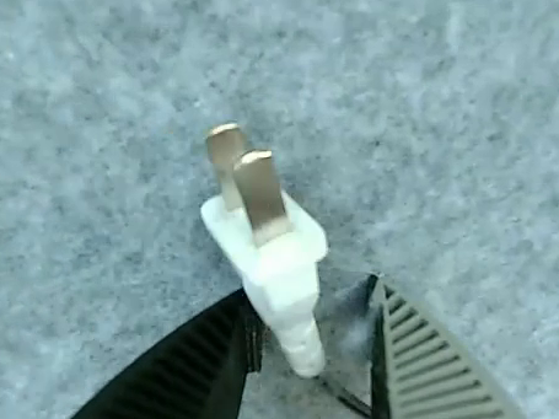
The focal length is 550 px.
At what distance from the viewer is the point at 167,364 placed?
0.101m

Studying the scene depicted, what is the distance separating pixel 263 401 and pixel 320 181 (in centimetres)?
6.3

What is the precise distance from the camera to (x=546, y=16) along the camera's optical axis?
90 millimetres

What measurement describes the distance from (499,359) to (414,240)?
55 millimetres

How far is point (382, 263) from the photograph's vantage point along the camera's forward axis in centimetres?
11.4

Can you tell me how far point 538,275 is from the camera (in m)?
0.128

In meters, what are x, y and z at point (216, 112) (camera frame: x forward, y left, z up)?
(0.089, 0.010, 0.015)

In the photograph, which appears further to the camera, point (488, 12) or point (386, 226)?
point (386, 226)

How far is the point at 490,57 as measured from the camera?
0.092 meters

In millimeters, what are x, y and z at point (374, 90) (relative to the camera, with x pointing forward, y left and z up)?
(92, -16, 20)

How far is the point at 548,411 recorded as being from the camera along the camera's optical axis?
0.166 meters

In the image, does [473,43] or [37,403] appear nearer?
[473,43]

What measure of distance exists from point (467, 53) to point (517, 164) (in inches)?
1.10

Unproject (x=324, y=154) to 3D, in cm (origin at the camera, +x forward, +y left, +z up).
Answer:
(9.7, -0.8, 1.0)

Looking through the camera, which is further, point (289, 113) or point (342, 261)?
point (342, 261)

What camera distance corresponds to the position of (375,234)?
0.109 meters

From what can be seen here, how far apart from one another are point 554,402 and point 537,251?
0.222 ft

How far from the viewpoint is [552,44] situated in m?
0.094

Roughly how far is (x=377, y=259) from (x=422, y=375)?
0.026 m

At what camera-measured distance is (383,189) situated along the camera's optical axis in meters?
0.103
